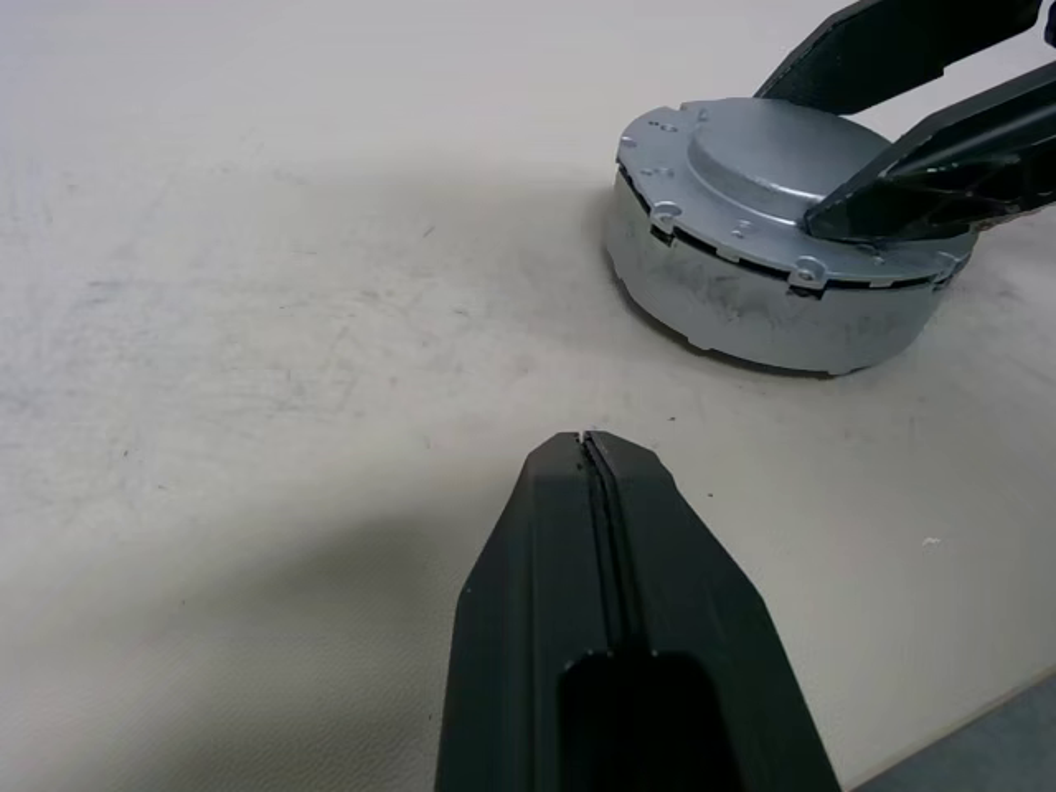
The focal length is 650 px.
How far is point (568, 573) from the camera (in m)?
0.063
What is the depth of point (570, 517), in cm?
7.1
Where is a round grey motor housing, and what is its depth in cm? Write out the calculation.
Position in the image: (720, 177)
Edges: (616, 192), (949, 278)
Apparent size = √((949 − 616)² + (278 − 192)²) = 344 px
Physical size ≈ 8.0 cm
Depth = focal length × physical size / apparent size = 650 × 8.0 / 344 = 15.1 cm
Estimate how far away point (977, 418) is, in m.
0.160
